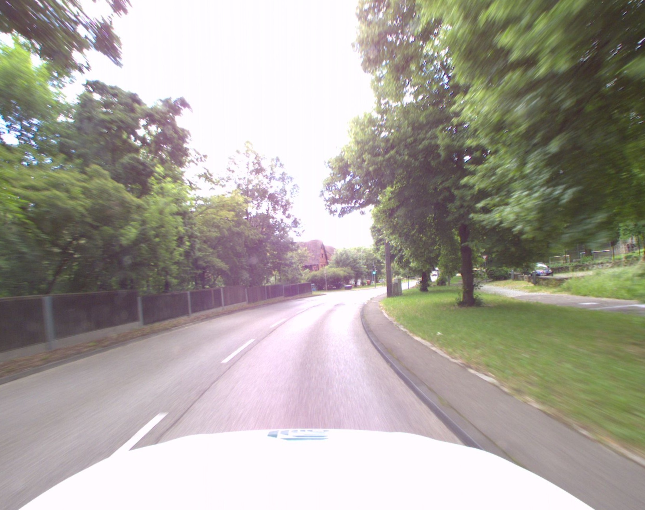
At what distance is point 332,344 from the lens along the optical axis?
9.57 m

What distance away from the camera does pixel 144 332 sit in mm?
10873

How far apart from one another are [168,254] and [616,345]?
13955mm

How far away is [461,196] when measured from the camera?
11.9 metres

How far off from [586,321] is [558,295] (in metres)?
10.7

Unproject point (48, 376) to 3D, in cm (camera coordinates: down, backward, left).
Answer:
(206, -605, 473)

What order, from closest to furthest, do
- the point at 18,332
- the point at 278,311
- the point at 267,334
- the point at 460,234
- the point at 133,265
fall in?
the point at 18,332 → the point at 267,334 → the point at 133,265 → the point at 460,234 → the point at 278,311

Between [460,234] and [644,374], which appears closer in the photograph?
[644,374]

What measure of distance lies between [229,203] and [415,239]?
9.22 metres

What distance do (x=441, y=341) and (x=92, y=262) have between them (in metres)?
10.8

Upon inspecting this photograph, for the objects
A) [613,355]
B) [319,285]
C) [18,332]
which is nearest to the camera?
[613,355]

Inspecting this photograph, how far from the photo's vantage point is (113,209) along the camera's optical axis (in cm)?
1000

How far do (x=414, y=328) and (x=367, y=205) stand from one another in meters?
5.82

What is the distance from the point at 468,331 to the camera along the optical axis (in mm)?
8843

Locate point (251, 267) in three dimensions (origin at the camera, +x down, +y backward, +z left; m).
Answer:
(1.01, -29.69, 5.73)

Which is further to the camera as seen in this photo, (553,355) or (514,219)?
(514,219)

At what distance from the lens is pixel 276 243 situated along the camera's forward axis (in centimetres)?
2673

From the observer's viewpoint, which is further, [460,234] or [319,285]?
[319,285]

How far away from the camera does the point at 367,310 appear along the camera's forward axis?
1902 centimetres

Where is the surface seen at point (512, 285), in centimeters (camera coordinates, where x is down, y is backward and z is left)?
(238, -2995, -1424)

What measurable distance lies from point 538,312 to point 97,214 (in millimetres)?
12630

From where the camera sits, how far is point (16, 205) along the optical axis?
7575 mm

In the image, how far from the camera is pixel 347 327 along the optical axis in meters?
12.9
